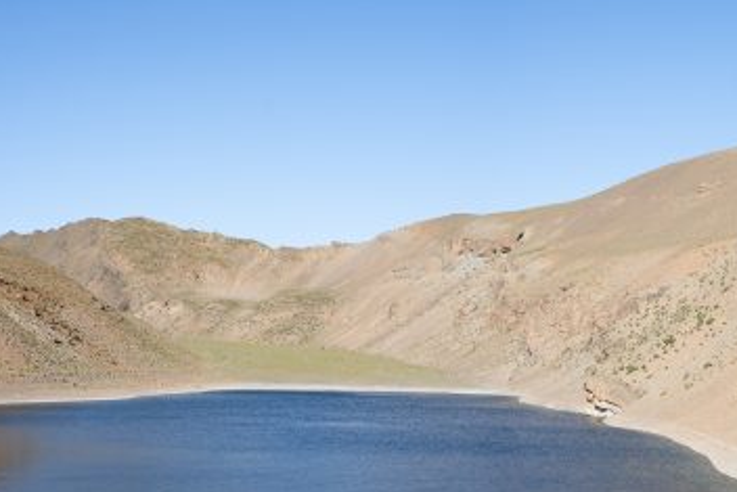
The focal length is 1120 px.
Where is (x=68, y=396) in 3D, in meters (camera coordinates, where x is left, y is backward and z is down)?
(21.13, -82.82, 10.83)

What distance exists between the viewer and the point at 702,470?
138 feet

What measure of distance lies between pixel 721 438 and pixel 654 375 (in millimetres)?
18297

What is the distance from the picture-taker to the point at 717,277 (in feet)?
252

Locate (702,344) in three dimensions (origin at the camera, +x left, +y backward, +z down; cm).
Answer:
(-2032, -6614, 597)

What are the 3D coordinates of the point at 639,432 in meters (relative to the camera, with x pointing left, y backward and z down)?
(-14.45, -58.16, 9.95)

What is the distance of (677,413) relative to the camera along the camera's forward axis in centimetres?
5903

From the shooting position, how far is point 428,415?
233 ft

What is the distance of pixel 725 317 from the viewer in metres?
67.2

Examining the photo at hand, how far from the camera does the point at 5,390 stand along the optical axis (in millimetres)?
79847

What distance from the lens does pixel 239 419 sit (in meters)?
68.7

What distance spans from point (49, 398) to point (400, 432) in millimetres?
32122

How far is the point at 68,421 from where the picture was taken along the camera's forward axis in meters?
64.3

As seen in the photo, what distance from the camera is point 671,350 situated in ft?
228
